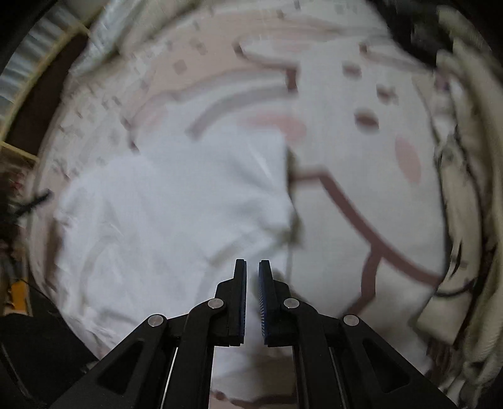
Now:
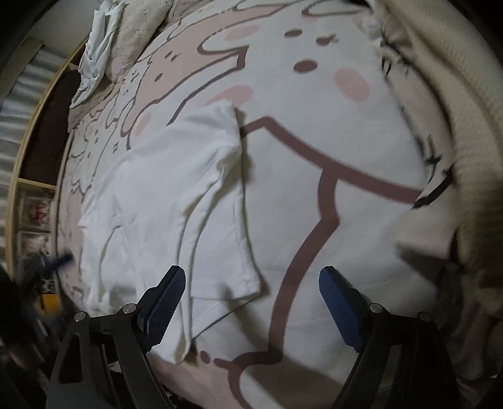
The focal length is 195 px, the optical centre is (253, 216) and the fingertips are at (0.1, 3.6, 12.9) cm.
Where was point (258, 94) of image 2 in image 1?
[313, 136]
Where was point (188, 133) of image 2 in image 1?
[225, 161]
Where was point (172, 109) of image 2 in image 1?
[195, 113]
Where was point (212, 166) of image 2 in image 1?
[255, 215]
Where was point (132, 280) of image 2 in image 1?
[131, 312]
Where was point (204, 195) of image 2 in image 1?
[240, 245]
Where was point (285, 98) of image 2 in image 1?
[343, 152]
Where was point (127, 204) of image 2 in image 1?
[128, 219]
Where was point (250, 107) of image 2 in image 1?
[303, 148]
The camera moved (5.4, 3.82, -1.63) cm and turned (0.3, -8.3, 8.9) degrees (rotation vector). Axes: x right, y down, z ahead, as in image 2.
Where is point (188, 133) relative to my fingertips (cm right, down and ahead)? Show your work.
Match in image 1: (225, 161)
Lens distortion: too large to triangulate
Depth ~ 18.1 cm
Right of the camera ~ -6.7 cm
Down from the camera ~ -8.6 cm
Offset = (right, down, depth) - fingertips = (-6.7, -8.6, 18.1) - (0.1, 3.6, 12.9) = (-6.8, -12.2, 5.2) cm
Would the fingertips close on that exact spot? no
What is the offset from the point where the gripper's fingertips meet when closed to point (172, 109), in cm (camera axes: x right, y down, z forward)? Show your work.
Match in image 1: (195, 113)
Lens distortion: too large to triangulate
Depth ~ 21.0 cm
Right of the camera ~ -10.5 cm
Down from the camera ~ -13.8 cm
Offset = (right, down, depth) - fingertips = (-10.5, -13.8, 21.0) - (0.1, 3.6, 12.9) = (-10.6, -17.4, 8.1) cm
Would the fingertips close on that exact spot? no
